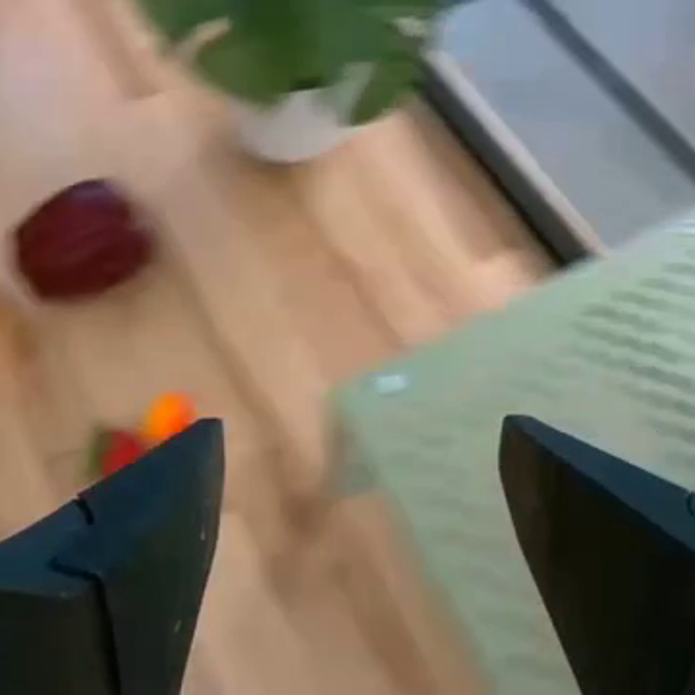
Q: If the photo were flipped horizontally, which side would the red apple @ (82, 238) be on, left or right?
a. left b. right
A: b. right
Q: Suppose you trimmed away the right half of the picture. Would most of the red apple remain?
a. yes b. no
A: a. yes
